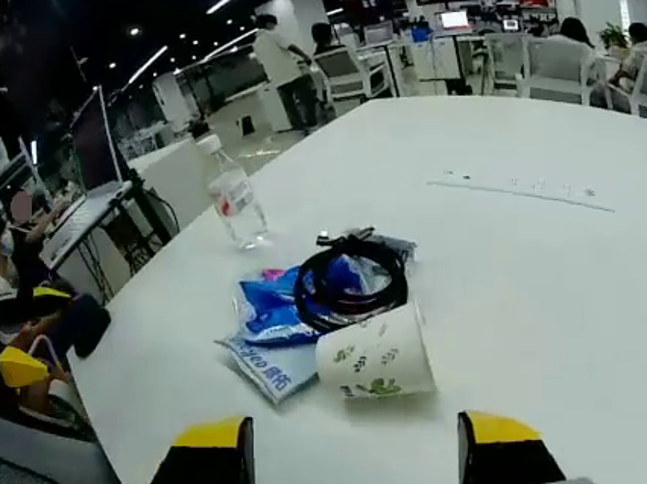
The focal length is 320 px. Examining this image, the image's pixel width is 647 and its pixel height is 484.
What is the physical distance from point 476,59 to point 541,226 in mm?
4456

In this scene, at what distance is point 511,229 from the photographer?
33.4cm

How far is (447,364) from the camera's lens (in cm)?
23.1

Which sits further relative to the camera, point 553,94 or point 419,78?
point 419,78

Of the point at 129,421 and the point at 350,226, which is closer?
the point at 129,421

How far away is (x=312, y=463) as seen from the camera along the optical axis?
0.650ft

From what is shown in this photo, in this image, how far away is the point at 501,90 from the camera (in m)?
2.339

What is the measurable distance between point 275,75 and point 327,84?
847 mm

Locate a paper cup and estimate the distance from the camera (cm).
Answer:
(375, 354), 20.1 cm

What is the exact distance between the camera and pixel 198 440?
0.257ft

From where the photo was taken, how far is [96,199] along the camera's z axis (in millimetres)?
687

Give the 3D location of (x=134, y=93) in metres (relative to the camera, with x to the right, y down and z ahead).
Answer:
(-3.505, -2.837, 4.717)

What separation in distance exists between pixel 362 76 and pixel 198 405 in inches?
117.51

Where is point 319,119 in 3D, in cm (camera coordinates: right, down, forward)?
(-6.8, -150.3, 371.5)

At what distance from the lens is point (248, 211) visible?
1.473 ft

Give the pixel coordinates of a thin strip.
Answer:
[523,193]

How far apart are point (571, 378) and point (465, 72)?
4.569 metres

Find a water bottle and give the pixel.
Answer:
(231, 194)

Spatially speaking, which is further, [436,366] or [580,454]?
[436,366]

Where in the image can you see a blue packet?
[269,322]

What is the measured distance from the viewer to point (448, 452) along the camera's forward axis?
173 mm
